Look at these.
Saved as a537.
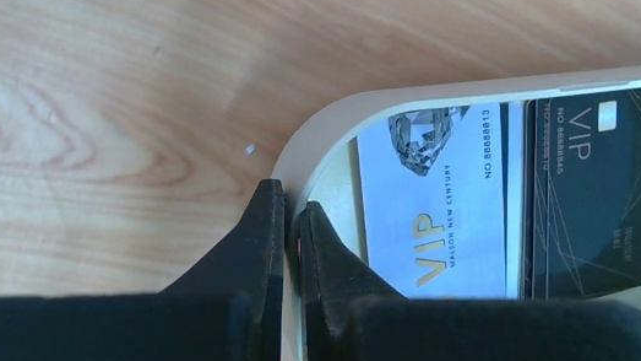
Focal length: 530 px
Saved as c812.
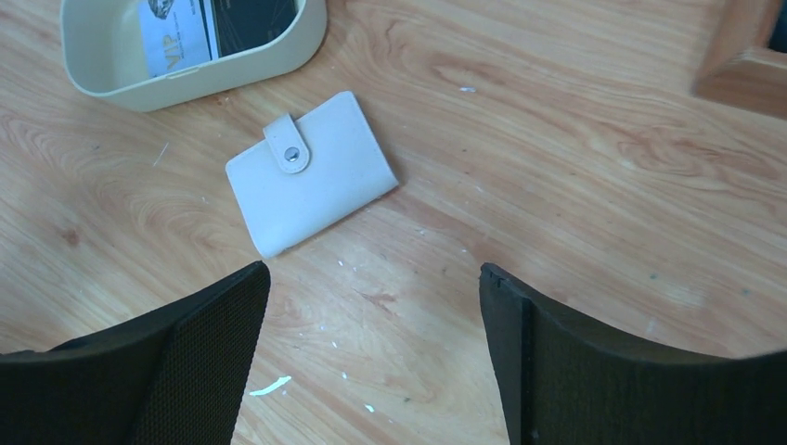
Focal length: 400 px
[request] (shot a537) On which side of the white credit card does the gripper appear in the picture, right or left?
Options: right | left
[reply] left
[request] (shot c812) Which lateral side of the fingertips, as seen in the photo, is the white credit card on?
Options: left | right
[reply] left
